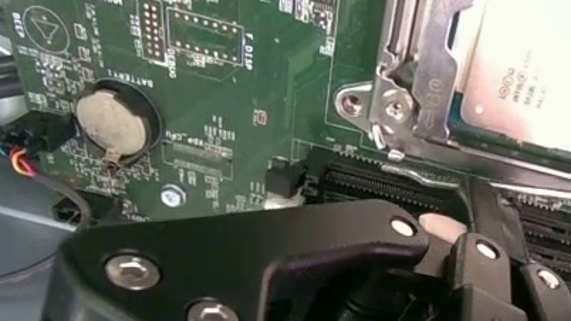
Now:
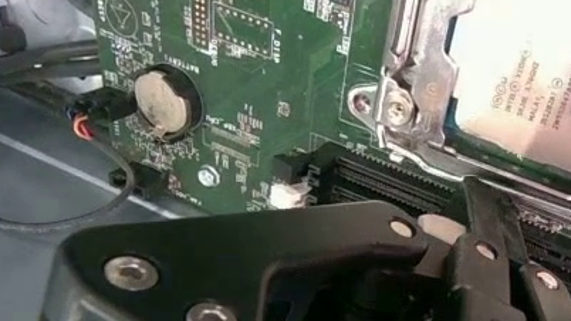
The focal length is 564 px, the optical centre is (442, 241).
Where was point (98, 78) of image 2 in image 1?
[15, 100]
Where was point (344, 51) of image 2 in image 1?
[328, 52]
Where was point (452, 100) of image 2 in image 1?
[456, 94]
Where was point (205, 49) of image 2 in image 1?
[159, 60]
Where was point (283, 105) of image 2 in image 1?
[259, 114]
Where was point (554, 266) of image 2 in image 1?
[555, 241]
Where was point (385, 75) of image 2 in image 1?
[381, 75]
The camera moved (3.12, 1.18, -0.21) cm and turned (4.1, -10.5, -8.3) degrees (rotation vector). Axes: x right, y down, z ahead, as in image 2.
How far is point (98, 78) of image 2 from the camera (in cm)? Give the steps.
Match in image 1: (15, 100)
Lens distortion: too large to triangulate
Depth by eye ≈ 20.9 cm
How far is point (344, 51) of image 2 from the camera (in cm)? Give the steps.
Match in image 1: (328, 52)
Lens distortion: small
Without the rotation = (328, 52) rotated by (-4.1, 10.5, 8.3) degrees = (458, 92)
Disparity in x = 458 − 344 = 114 px
Pixels from centre = 458 − 442 = 16 px
Depth = (focal length × move right − pixels from centre × move ahead) / disparity = (564 × 3.12 − 16 × (-0.21)) / 114 = (1759.68 − (-3.36)) / 114 = 1763.04 / 114 = 15.5 cm
